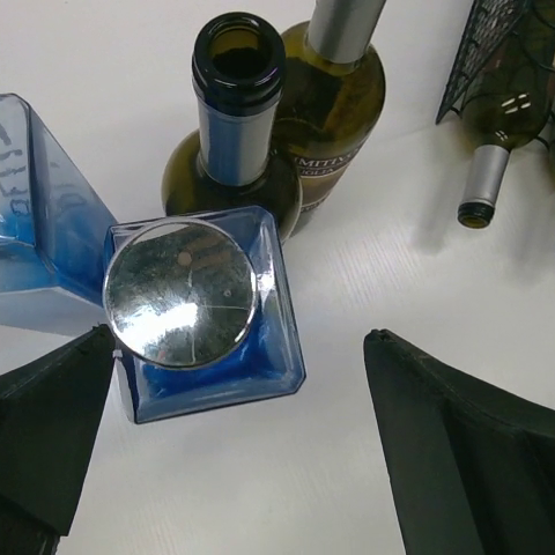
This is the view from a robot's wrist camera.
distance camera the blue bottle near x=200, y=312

Estimated at 11.6 centimeters.

